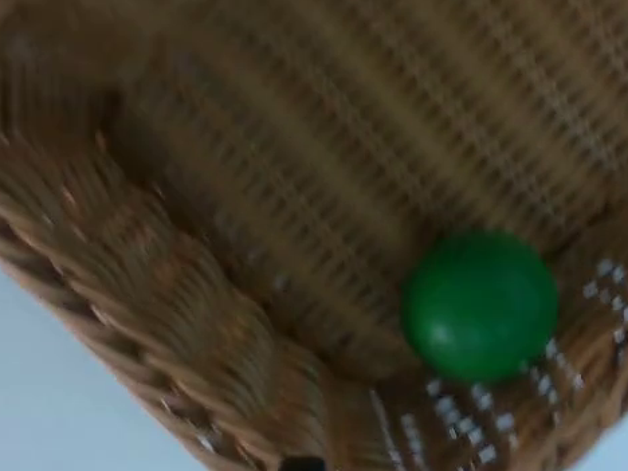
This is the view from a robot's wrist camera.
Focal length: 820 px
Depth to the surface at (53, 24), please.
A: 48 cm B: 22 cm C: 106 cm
B

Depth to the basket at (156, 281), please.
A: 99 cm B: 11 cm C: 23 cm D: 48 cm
C

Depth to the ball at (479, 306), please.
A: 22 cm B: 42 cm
A

